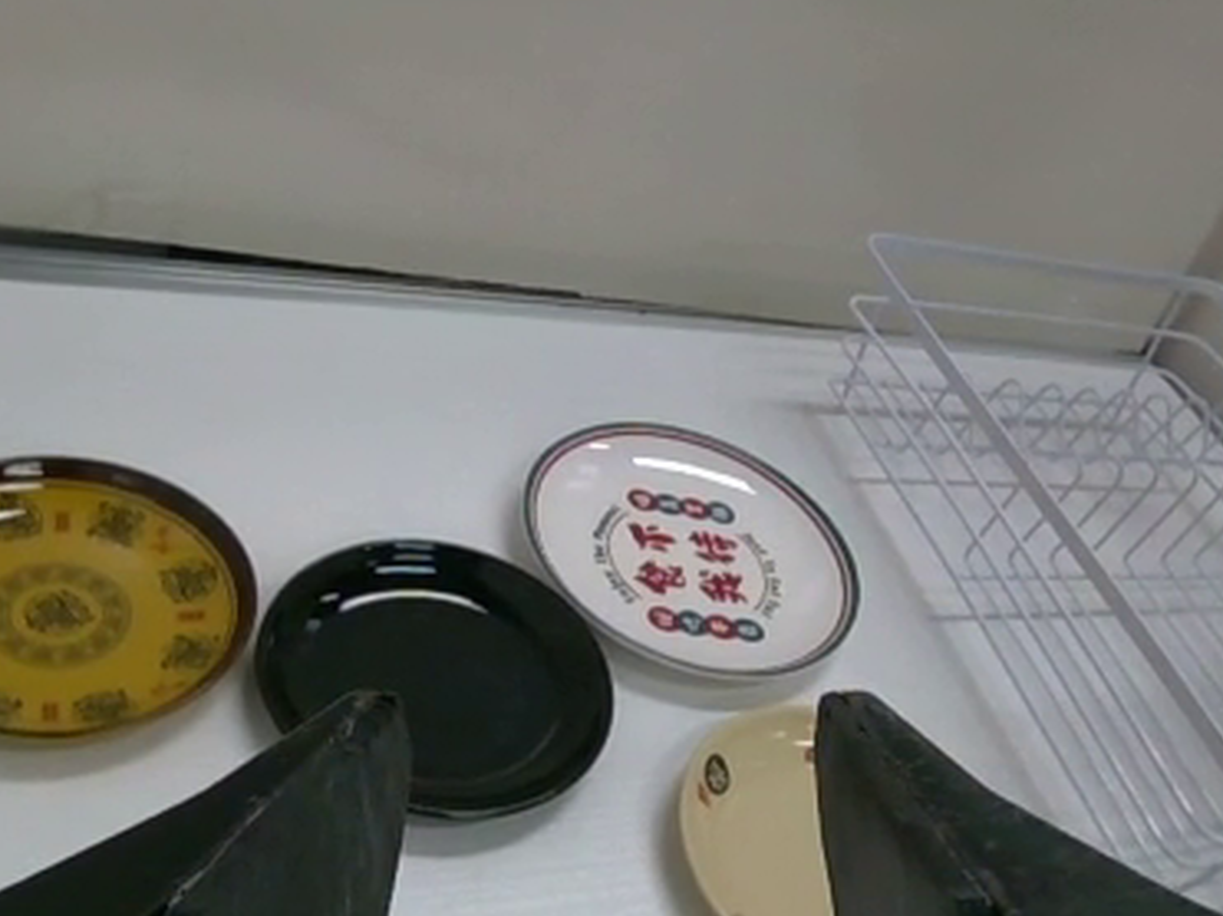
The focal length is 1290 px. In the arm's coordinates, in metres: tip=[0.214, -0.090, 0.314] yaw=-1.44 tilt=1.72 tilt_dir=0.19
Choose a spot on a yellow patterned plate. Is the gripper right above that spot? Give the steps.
Yellow patterned plate: pixel (41, 601)
Where the gripper would land: below the image
Error right in the image ~ -0.153 m
Error up in the image ~ 0.269 m
Image right, in the arm's axes = (cos(yaw), sin(yaw)) = (cos(-1.44), sin(-1.44)) = (0.130, -0.991)
Image up, in the arm's axes = (-sin(yaw), cos(yaw)) = (0.991, 0.130)
Move = error right * image right + error up * image up = -0.153 * (0.130, -0.991) + 0.269 * (0.991, 0.130) = (0.247, 0.187) m
Goal = tip + move = (0.214, -0.090) + (0.247, 0.187) = (0.461, 0.097) m
Length of the move = sqrt(0.247**2 + 0.187**2) = 0.310 m
Lined up (within 0.02 m)? 0.310 >= 0.02, so no
